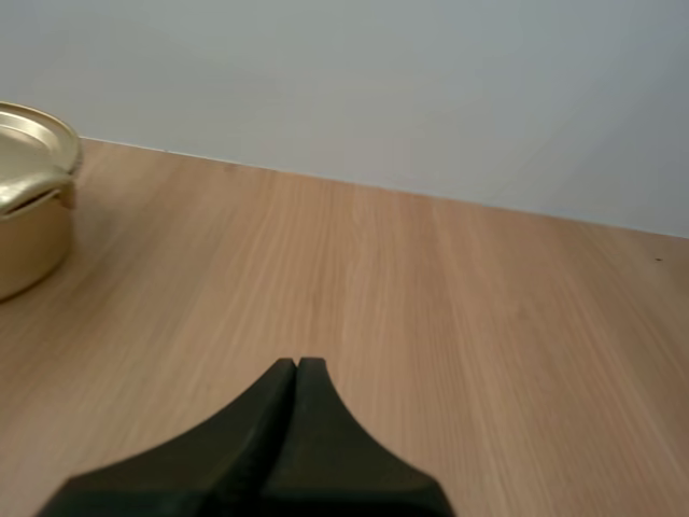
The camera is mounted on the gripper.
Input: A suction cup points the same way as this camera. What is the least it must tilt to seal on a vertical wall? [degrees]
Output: 39
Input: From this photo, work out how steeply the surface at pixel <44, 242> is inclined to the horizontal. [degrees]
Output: 77
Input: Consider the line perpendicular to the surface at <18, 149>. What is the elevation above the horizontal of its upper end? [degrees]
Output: 83
